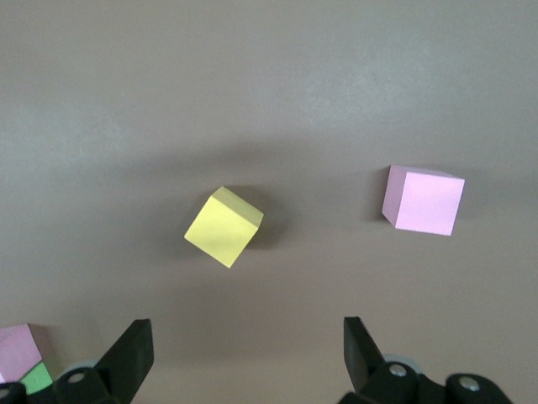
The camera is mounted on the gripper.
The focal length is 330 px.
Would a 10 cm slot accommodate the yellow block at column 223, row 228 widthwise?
yes
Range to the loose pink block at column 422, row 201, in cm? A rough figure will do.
~33 cm
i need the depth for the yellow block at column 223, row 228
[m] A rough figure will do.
~0.36 m
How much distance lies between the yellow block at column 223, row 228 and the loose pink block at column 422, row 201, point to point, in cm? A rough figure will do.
~21 cm
